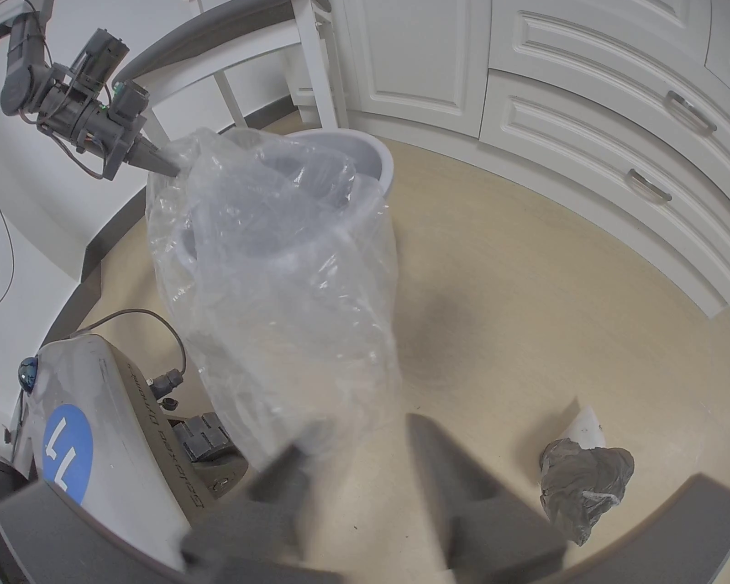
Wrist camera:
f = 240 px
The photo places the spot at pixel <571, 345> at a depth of 303mm.
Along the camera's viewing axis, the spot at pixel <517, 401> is 280mm out.
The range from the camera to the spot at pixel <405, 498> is 239mm.
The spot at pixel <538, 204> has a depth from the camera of 474mm.
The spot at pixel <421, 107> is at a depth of 532mm.
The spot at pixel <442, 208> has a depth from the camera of 498mm.
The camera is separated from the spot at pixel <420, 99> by 515mm.
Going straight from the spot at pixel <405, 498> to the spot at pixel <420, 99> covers 828mm.
